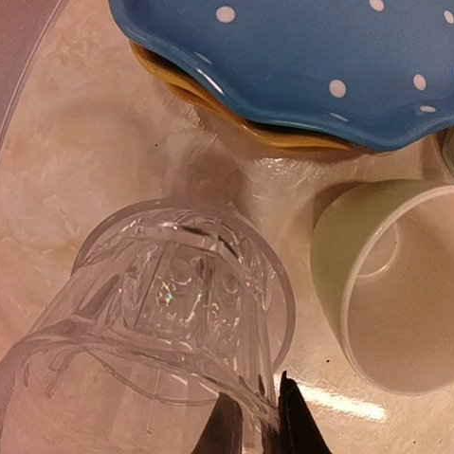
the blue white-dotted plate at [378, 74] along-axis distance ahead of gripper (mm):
73
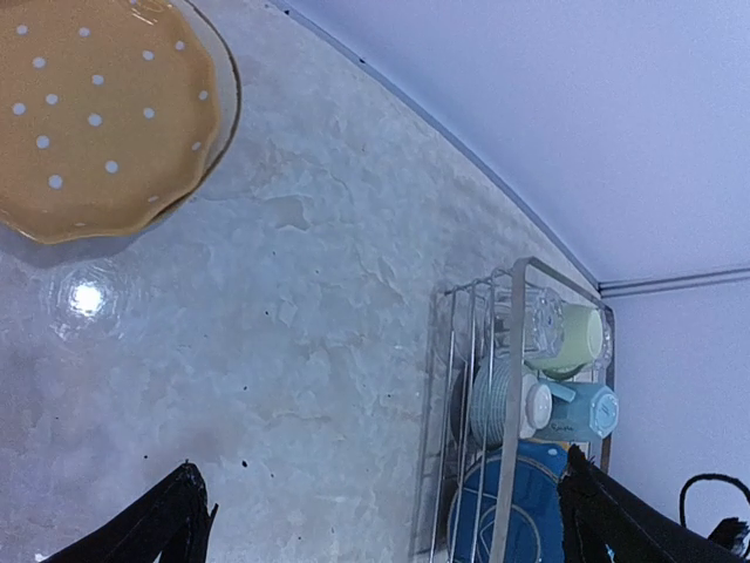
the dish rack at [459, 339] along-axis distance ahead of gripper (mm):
315
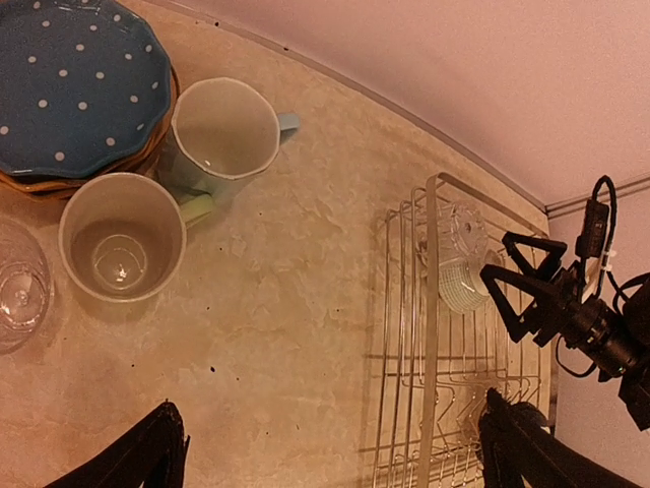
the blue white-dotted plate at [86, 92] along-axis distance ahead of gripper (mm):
192
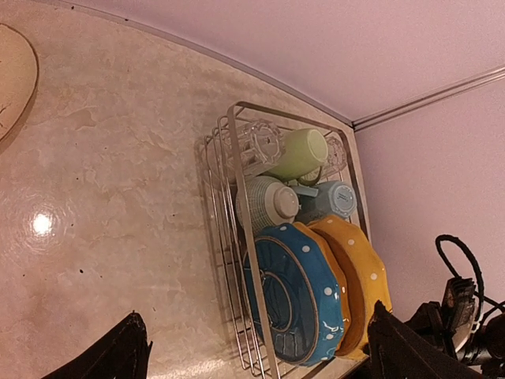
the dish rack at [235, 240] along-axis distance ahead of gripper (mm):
298
